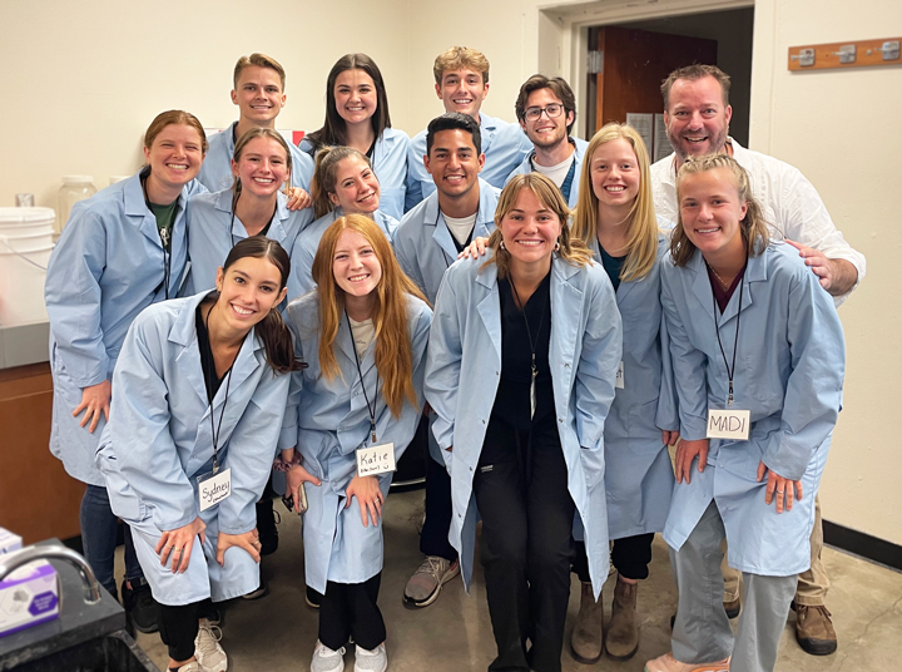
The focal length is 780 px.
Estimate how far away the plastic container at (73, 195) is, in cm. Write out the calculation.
Endpoints: (92, 178), (57, 218)
Real span ≈ 22.5 cm
Apparent span = √((92 − 57)² + (218 − 178)²) = 53 px
Distance = focal length × real span / apparent span = 780 × 22.5 / 53 = 331.1 cm
